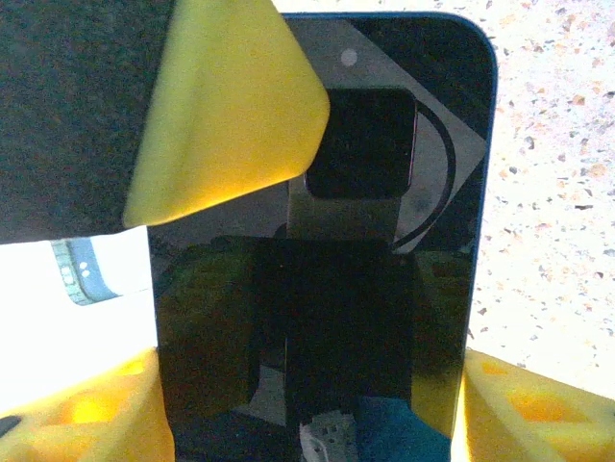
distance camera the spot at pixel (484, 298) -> The spot at pixel (484, 298) appears at a camera distance of 14.2cm.
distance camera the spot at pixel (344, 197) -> The spot at pixel (344, 197) appears at a camera distance of 7.5cm.
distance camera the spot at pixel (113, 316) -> The spot at pixel (113, 316) appears at a camera distance of 19.8cm.
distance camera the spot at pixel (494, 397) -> The spot at pixel (494, 397) appears at a camera distance of 6.9cm.
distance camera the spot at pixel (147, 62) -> The spot at pixel (147, 62) appears at a camera distance of 3.9cm.
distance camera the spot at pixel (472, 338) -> The spot at pixel (472, 338) appears at a camera distance of 14.5cm.
